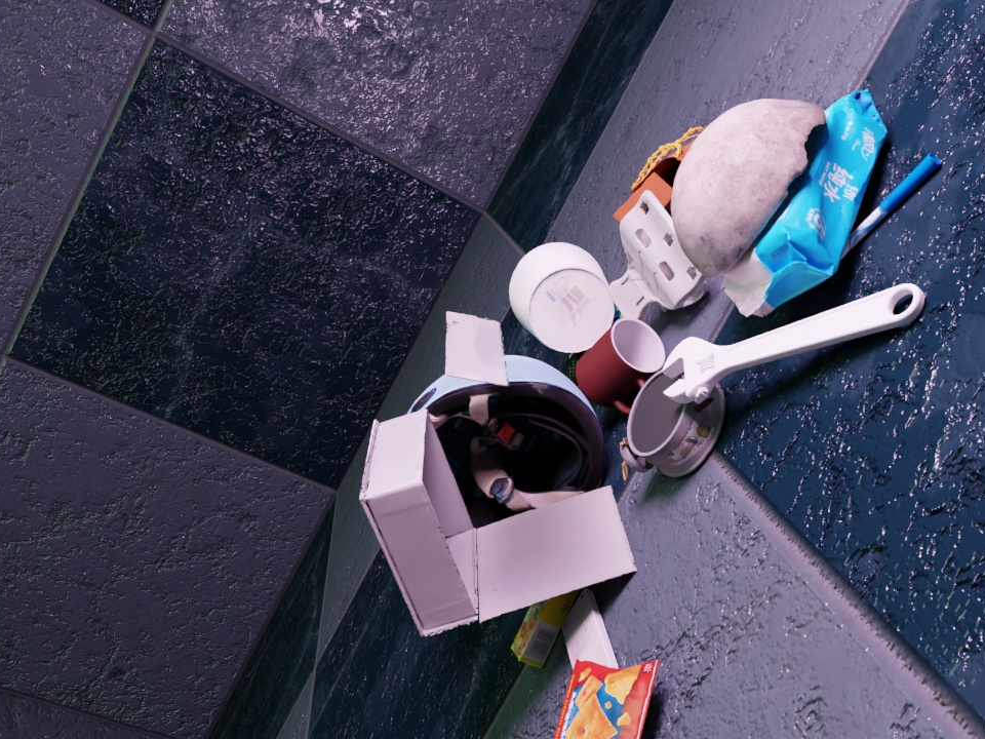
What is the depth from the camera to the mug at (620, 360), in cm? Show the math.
Opposite edges: (648, 325), (590, 401)
True size across the line of sight ~ 11.0 cm
Size in the image = sqrt((648 - 590)**2 + (401 - 325)**2) = 96 px
Focal length ~ 940 px
Distance = focal length * true size / size in the image = 940 * 11.0 / 96 = 107.7 cm
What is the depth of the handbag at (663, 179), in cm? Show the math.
Opposite edges: (702, 127), (616, 220)
True size across the line of sight ~ 15.7 cm
Size in the image = sqrt((702 - 616)**2 + (220 - 127)**2) = 127 px
Distance = focal length * true size / size in the image = 940 * 15.7 / 127 = 116.2 cm
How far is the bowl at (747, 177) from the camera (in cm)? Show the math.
Opposite edges: (813, 102), (698, 269)
True size across the line of sight ~ 18.1 cm
Size in the image = sqrt((813 - 698)**2 + (269 - 102)**2) = 203 px
Distance = focal length * true size / size in the image = 940 * 18.1 / 203 = 83.8 cm
